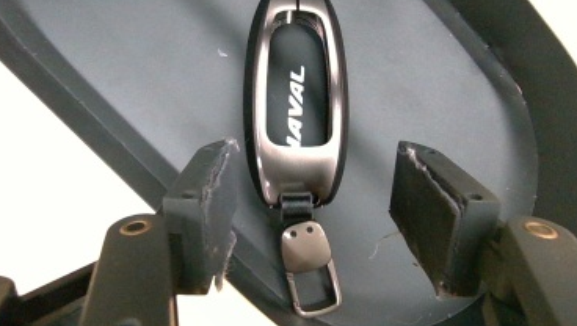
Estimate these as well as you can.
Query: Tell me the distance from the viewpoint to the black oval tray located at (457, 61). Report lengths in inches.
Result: The depth is 6.2 inches.
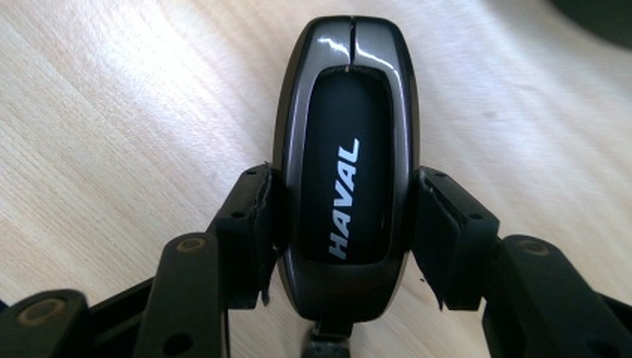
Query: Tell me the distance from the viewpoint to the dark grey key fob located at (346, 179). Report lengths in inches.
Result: The depth is 3.1 inches.
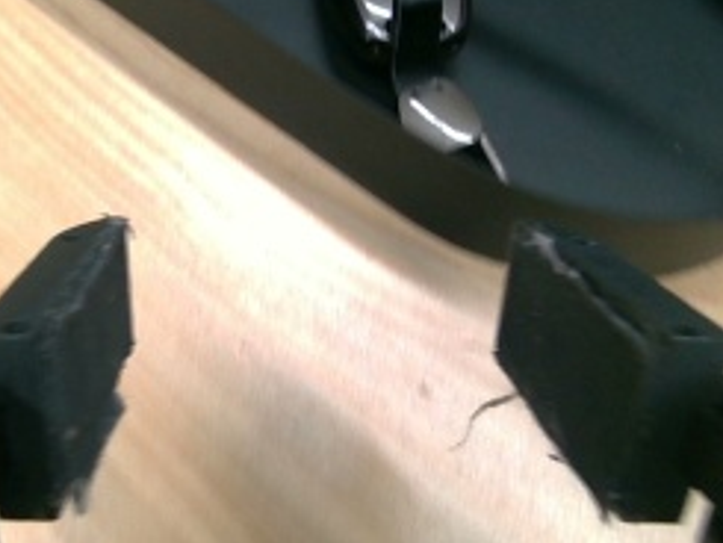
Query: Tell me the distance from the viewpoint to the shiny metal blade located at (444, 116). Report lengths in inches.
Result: The depth is 6.6 inches.
